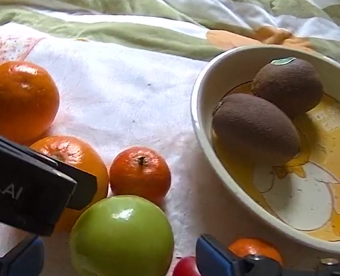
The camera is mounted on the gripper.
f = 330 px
The picture puts the green apple located at (x=121, y=244) at a depth of twelve centimetres.
The picture puts the cream oval bowl located at (x=203, y=118) at a depth of twenty-four centimetres.
The picture puts pixel (x=224, y=159) at a depth of twenty-four centimetres.
The picture puts pixel (x=120, y=239) at a depth of twelve centimetres.
The picture puts pixel (x=83, y=1) at a depth of seventy-three centimetres.
The picture puts pixel (x=89, y=46) at a depth of thirty-three centimetres.
The depth offset of pixel (x=176, y=141) relative to pixel (x=304, y=211) is three centimetres.
The distance between the lens and pixel (x=270, y=193) is twenty-three centimetres.
